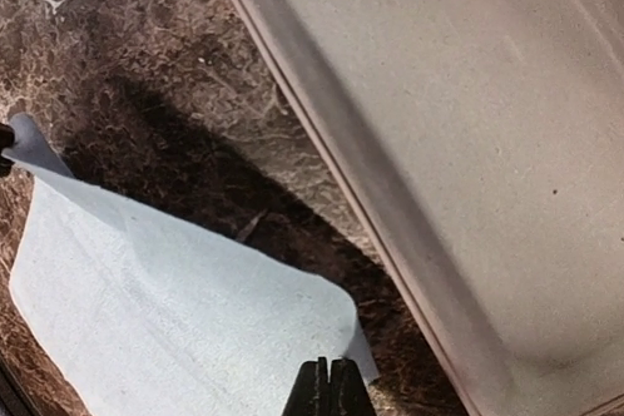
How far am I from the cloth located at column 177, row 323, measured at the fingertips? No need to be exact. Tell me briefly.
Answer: About 6 cm from the cloth located at column 177, row 323.
